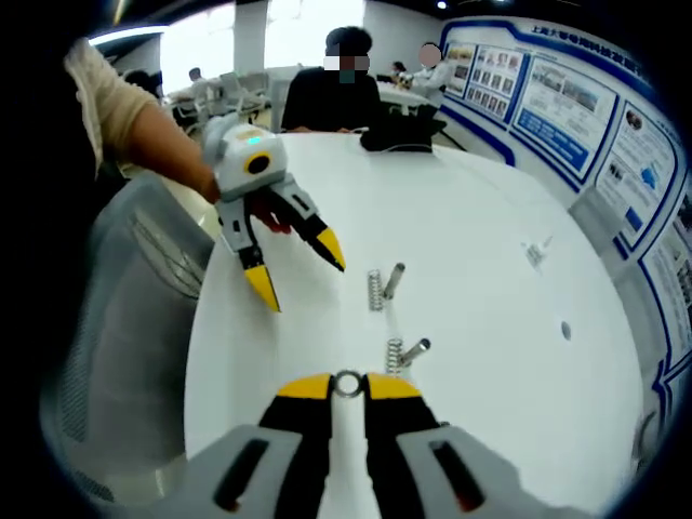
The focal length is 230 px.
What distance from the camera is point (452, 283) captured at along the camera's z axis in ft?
1.003

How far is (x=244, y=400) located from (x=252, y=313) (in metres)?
0.103

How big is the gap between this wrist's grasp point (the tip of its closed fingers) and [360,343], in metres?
0.117

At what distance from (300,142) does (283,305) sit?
0.500 meters

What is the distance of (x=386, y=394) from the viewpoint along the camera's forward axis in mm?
82

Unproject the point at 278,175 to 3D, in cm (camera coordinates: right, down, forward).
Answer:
(-7.8, -9.9, 22.6)

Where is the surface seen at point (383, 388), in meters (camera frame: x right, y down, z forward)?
(0.014, 0.052, 0.087)

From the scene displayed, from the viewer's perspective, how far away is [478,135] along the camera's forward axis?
237.0cm

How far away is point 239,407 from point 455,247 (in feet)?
1.255

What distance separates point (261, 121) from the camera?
2491 millimetres

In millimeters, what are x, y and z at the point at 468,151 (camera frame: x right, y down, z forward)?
(1705, -1648, 2644)

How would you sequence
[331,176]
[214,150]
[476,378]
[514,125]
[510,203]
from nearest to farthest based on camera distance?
[214,150]
[476,378]
[331,176]
[510,203]
[514,125]

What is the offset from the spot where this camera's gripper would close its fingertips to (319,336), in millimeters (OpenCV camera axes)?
(-37, 15, 115)

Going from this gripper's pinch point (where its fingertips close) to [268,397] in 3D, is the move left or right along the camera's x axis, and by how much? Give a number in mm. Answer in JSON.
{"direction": "left", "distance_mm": 85}

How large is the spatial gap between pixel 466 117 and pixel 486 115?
1.447 feet

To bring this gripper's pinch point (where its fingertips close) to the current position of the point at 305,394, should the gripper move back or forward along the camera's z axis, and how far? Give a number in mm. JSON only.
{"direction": "back", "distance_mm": 47}

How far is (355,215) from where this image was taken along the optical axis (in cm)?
37.2

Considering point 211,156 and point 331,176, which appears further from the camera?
point 331,176

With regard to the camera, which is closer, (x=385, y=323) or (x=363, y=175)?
(x=385, y=323)

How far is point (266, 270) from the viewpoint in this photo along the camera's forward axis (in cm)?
20.7

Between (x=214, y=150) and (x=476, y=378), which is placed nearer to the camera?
(x=214, y=150)

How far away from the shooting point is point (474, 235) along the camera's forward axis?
0.382 metres

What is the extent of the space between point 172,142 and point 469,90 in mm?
3800

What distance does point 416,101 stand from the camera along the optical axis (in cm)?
154.3

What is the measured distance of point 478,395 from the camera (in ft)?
0.679

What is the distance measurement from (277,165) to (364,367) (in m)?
0.228

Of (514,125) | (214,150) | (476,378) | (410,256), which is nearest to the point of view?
(214,150)
